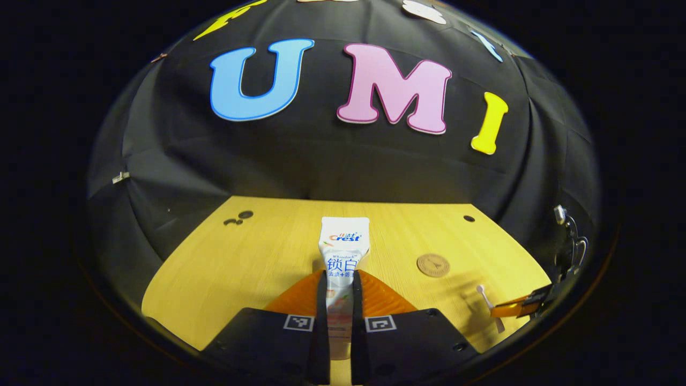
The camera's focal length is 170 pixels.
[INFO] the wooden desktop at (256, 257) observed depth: 14 in
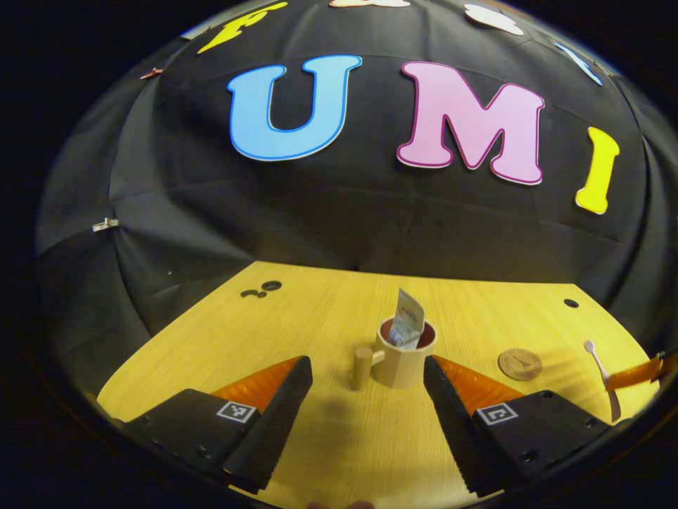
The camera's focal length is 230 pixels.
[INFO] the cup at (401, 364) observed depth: 9 in
